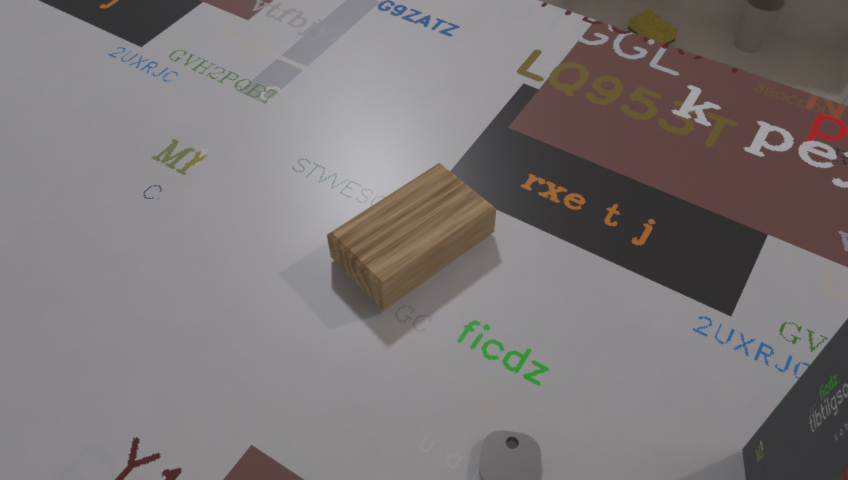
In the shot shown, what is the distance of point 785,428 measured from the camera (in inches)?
7.81

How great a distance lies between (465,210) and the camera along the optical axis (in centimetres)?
27.0

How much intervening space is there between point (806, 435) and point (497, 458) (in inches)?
3.34

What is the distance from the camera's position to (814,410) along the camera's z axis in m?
0.182

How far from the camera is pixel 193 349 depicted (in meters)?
0.254

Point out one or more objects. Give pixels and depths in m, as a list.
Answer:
- block [411, 234]: 0.263 m

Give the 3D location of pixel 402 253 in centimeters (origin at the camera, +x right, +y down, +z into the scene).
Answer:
(-0.7, 0.5, 25.8)

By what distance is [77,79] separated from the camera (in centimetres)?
34.2

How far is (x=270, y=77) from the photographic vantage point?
0.341m

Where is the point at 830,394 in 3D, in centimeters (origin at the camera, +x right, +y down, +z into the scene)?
(9.5, 3.6, 17.5)

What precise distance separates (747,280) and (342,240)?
145 millimetres

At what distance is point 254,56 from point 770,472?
27.2 cm

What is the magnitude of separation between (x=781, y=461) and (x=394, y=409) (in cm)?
11.2

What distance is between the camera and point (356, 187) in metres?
0.299

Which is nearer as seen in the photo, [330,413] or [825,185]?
[330,413]

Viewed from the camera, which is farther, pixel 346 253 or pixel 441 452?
pixel 346 253

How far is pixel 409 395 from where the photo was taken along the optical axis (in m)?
0.243

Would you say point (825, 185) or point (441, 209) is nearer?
point (441, 209)
